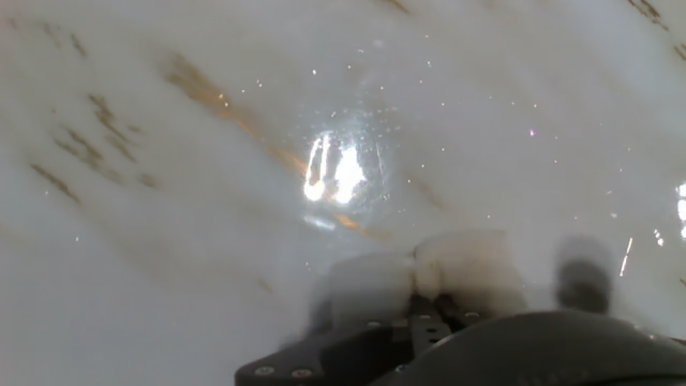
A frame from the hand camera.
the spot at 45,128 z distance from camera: 22.5 cm
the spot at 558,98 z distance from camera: 23.3 cm
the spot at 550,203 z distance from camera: 22.8 cm
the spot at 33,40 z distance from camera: 22.9 cm
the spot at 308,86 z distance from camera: 23.0 cm
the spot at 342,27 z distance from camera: 23.4 cm
